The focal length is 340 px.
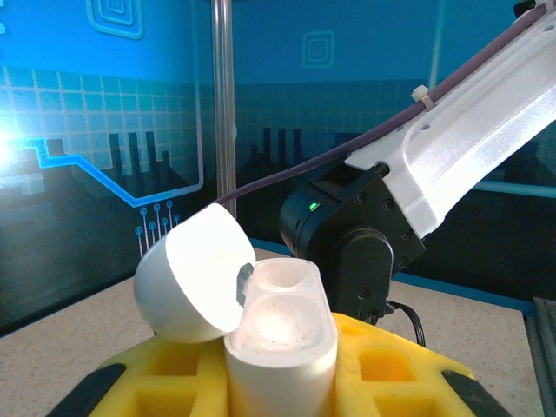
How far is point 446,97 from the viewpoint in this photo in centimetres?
20.3

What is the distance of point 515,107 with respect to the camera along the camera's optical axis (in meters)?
0.197

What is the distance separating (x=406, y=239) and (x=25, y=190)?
598 mm

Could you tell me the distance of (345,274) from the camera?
0.578ft

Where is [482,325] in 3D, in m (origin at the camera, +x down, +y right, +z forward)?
(0.195, 0.340, 0.556)

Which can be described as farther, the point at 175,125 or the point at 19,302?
the point at 175,125

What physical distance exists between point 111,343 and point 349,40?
71.6cm

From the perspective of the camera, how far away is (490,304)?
0.617m

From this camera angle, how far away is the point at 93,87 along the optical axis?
0.614 metres

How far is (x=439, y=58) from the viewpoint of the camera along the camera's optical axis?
2.079ft

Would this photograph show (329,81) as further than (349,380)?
Yes

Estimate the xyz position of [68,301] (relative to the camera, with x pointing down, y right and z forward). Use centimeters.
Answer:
(17.4, -39.3, 62.7)

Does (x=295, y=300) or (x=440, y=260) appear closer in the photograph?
(x=295, y=300)

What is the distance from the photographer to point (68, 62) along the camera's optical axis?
1.873 ft

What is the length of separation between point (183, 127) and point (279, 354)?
2.666 ft

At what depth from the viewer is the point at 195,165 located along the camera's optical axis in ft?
2.831

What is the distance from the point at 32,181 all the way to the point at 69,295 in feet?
0.735
